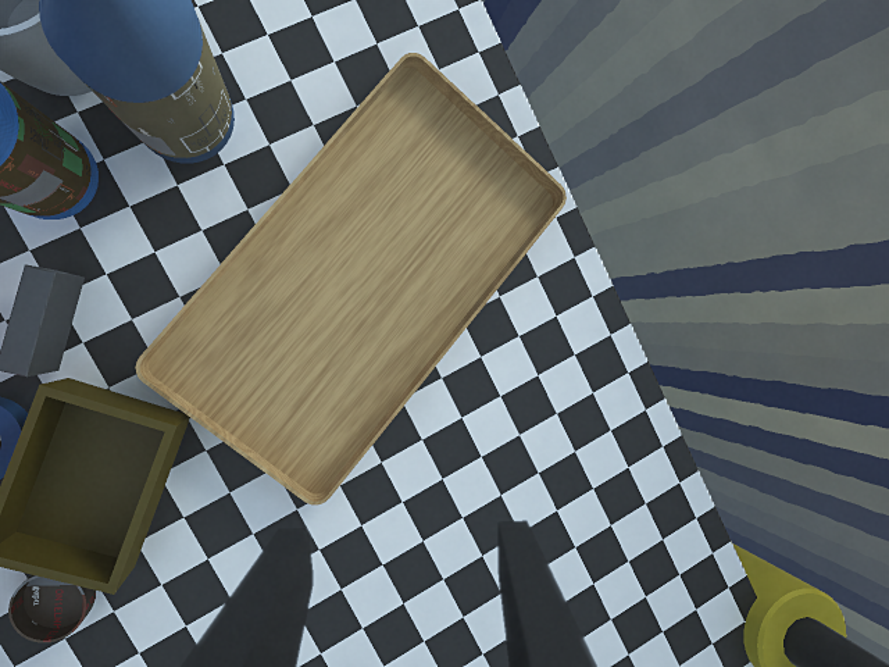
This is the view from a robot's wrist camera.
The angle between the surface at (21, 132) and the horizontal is 90 deg.
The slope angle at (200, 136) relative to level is 90 deg.
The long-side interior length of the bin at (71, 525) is 10.2cm.
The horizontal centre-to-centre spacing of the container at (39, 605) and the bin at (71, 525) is 8.8cm.
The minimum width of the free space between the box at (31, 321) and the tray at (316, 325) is 5.2cm.
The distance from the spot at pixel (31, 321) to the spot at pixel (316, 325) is 17.7cm.
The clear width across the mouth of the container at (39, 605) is 4.4cm.
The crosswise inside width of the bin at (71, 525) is 7.3cm.
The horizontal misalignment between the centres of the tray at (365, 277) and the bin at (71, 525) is 22.9cm.
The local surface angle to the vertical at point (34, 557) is 1 deg.
